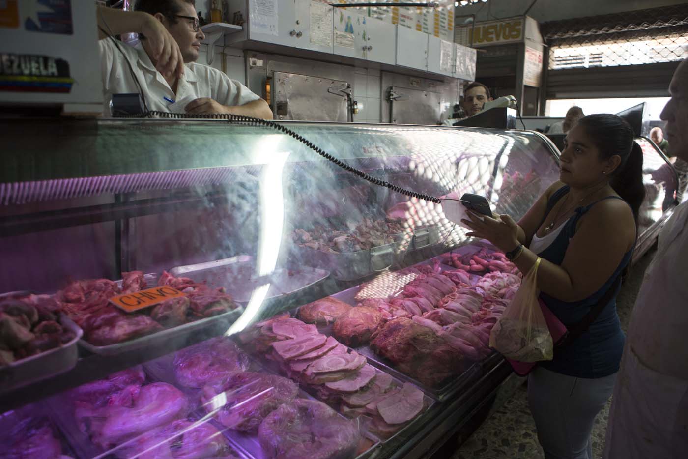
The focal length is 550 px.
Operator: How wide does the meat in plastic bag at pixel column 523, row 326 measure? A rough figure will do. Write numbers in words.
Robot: eighteen centimetres
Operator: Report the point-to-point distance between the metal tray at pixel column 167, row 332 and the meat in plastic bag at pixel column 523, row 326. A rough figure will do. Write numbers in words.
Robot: one hundred seventeen centimetres
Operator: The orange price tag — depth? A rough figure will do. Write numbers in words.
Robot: one hundred thirty-seven centimetres
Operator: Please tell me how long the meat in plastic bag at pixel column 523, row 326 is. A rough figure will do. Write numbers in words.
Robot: thirty-five centimetres
